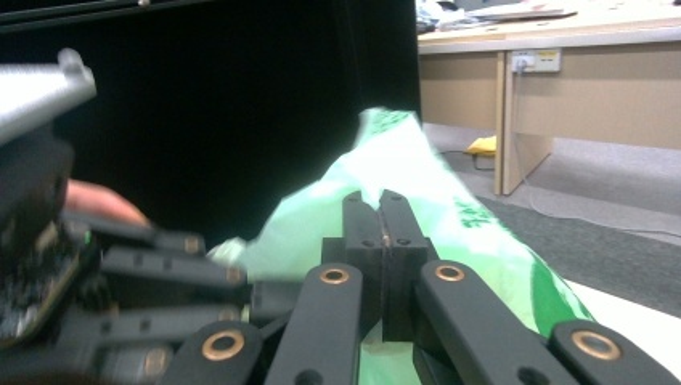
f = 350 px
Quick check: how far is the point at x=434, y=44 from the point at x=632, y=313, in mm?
1458
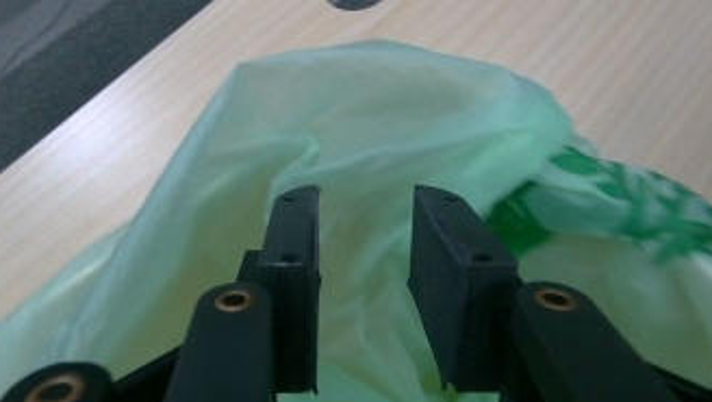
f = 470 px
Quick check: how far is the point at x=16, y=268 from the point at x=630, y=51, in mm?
403
